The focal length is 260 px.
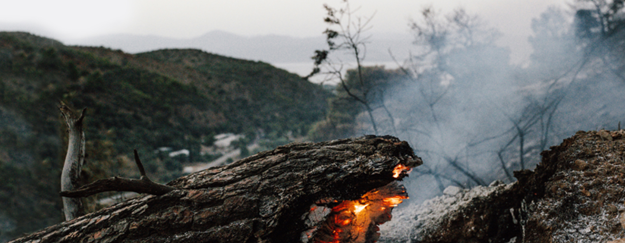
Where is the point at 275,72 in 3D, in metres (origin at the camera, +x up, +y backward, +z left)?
(5.82, -31.83, 4.32)

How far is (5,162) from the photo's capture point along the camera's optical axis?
33.7 feet

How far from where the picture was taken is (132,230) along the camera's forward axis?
2178 mm

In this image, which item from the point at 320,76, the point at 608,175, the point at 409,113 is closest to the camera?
the point at 608,175

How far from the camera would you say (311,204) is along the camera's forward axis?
233 centimetres

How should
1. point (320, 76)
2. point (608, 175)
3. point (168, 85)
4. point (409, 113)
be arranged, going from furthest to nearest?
1. point (168, 85)
2. point (409, 113)
3. point (320, 76)
4. point (608, 175)

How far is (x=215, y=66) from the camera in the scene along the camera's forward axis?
95.8 feet

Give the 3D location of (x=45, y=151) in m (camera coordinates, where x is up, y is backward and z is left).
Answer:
(-1.24, -10.94, 10.78)

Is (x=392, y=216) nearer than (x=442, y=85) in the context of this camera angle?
Yes

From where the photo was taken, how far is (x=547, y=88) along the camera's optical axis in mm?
6467

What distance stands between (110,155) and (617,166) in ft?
32.9

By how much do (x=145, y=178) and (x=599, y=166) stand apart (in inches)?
152

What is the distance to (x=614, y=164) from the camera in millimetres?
2119

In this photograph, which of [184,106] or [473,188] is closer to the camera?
[473,188]

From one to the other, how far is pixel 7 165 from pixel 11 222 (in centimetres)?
232

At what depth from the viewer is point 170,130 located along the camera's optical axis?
62.2 feet

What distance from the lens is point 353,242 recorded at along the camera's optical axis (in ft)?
9.54

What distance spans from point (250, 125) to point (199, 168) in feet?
27.5

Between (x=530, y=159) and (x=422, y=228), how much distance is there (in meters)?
5.09

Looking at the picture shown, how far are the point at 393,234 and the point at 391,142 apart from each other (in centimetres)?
176

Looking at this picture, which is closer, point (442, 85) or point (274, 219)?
point (274, 219)

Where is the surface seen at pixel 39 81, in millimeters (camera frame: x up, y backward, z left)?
(2078, -14342, 14319)

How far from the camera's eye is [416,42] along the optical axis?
872cm
